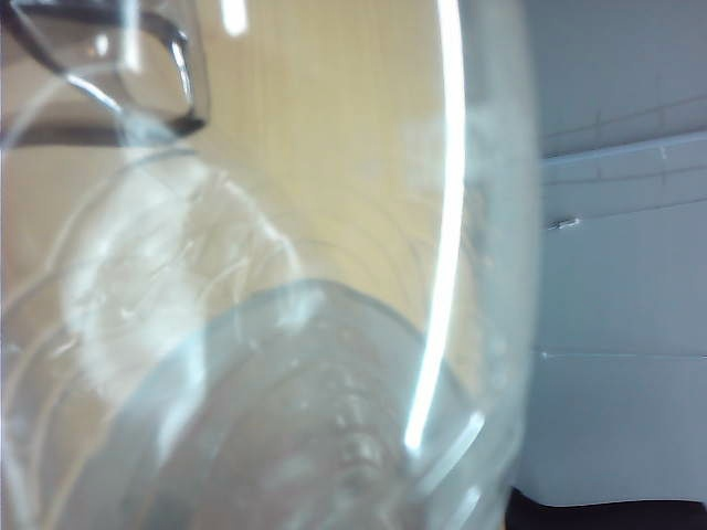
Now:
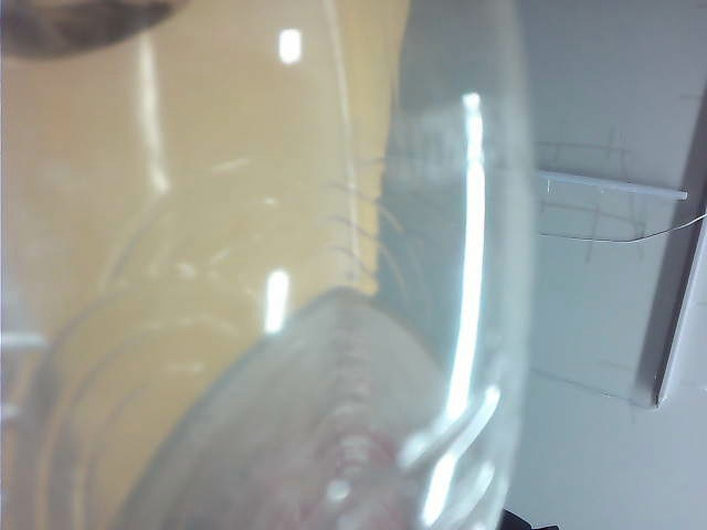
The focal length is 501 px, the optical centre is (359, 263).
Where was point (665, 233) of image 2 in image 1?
out of view
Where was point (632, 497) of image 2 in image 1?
out of view
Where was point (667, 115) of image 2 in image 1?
out of view
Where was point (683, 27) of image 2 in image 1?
out of view
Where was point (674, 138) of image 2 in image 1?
out of view
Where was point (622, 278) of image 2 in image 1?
out of view
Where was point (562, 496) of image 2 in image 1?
out of view
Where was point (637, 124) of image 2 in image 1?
out of view
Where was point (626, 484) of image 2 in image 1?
out of view
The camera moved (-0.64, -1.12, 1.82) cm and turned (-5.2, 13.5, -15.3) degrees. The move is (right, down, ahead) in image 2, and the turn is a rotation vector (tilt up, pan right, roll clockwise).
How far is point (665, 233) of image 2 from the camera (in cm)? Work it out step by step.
Same point in image 1: out of view, so can't triangulate
Depth ≈ 144.7 cm
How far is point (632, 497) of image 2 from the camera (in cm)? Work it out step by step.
Same point in image 1: out of view, so can't triangulate
Depth ≈ 152.7 cm
